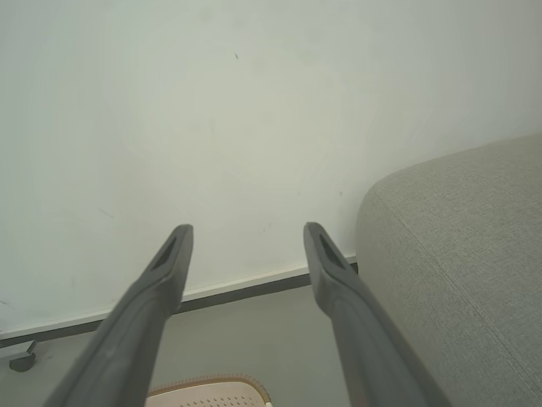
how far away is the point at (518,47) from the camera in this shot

around 21.0 in

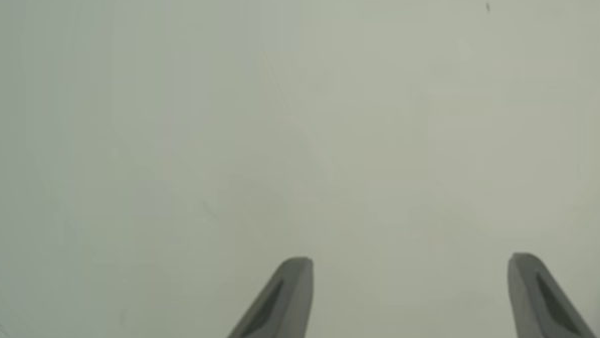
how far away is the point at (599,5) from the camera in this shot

around 19.8 in

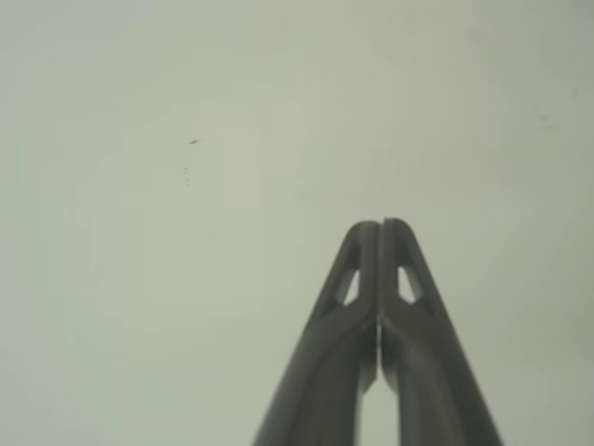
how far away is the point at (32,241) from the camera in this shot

around 23.8 in

